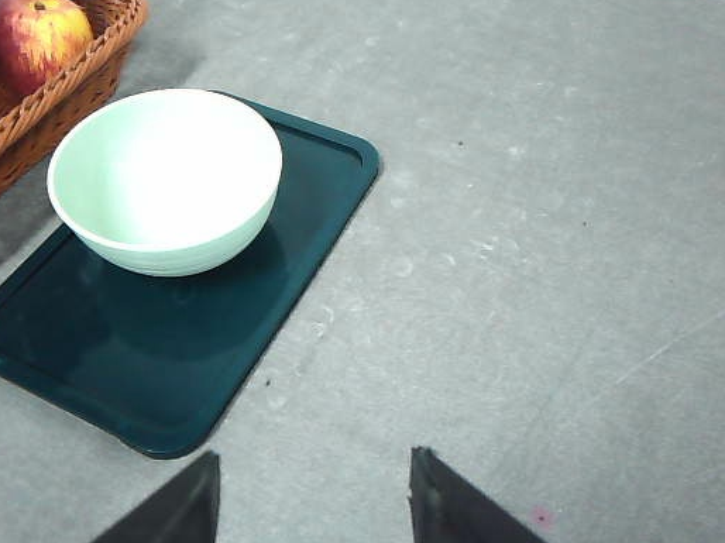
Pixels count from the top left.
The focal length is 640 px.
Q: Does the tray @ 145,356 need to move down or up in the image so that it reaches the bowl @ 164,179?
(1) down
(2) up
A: (2)
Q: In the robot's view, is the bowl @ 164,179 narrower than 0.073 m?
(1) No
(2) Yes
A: (1)
